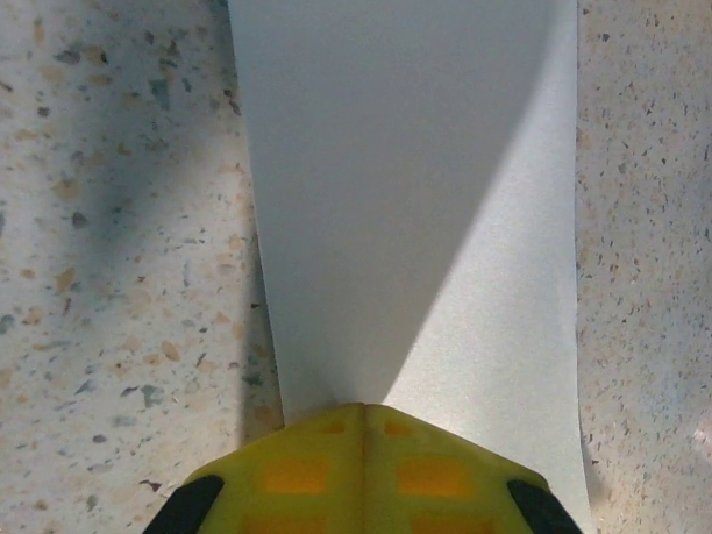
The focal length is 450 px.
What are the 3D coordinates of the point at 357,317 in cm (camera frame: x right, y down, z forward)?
(0.0, 1.0, 9.3)

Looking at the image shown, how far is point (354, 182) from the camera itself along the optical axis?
8.9 cm

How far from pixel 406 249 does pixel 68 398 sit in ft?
0.217

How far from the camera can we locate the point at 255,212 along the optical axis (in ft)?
0.258

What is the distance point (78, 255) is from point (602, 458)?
6.57 inches

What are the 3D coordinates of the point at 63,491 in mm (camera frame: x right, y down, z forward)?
(-43, 33, 67)

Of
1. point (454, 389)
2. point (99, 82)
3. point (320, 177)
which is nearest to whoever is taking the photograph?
point (99, 82)

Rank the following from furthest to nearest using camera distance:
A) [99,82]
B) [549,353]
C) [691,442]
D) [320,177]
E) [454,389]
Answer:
[691,442]
[549,353]
[454,389]
[320,177]
[99,82]

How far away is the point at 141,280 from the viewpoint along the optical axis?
0.229 feet

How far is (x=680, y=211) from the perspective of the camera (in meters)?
0.167

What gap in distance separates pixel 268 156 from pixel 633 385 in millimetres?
153

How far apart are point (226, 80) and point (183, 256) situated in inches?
1.16

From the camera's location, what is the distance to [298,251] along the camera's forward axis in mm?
84

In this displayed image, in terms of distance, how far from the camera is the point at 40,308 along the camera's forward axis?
0.063m

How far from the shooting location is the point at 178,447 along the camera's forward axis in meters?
0.075

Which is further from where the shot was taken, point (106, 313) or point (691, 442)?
point (691, 442)

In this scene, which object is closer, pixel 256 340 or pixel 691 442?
pixel 256 340

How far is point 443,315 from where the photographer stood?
4.18 inches

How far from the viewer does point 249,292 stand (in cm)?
8.0

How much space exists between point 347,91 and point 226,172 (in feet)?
0.094

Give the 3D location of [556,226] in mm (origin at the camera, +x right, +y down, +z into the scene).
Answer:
(56, -11, 126)

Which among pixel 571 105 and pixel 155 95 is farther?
pixel 571 105
